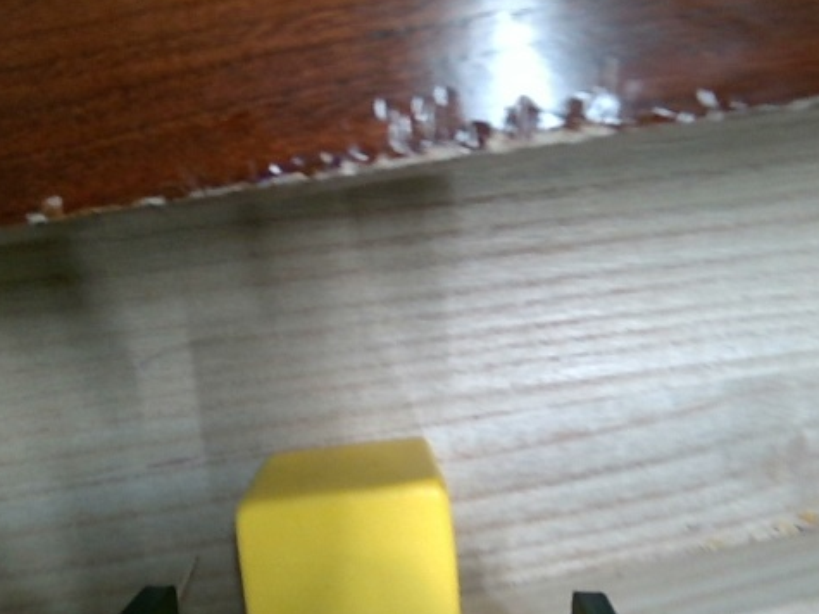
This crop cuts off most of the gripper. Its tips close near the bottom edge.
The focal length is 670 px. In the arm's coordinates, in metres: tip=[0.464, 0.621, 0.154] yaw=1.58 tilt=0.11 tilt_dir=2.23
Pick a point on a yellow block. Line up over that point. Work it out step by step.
Yellow block: pixel (350, 566)
Spot straight below the gripper: (381, 607)
Offset right in the picture ≈ -0.007 m
Offset up in the picture ≈ 0.015 m
Picture right, in the arm's axes = (cos(yaw), sin(yaw)) = (cos(1.58), sin(1.58)) = (-0.009, 1.000)
Picture up, in the arm's axes = (-sin(yaw), cos(yaw)) = (-1.000, -0.009)
Move = offset right · picture right + offset up · picture up = -0.007 · (-0.009, 1.000) + 0.015 · (-1.000, -0.009) = (-0.015, -0.007) m
Target = tip + move = (0.464, 0.621) + (-0.015, -0.007) = (0.449, 0.614) m
Length of the move = √((-0.015)² + (-0.007)²) = 0.017 m
Lined up to begin with (within 0.02 m)? 0.017 < 0.02, so yes
